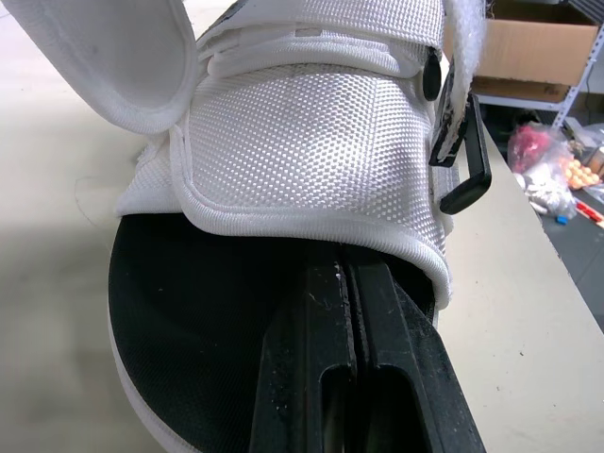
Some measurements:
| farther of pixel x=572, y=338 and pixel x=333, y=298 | Pixel x=572, y=338. |
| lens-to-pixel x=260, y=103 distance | 9 cm. |
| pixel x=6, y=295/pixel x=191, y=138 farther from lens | Pixel x=6, y=295. |
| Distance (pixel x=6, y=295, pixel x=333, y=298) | 12 cm. |
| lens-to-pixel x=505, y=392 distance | 11 cm. |
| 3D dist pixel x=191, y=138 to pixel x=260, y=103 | 2 cm. |
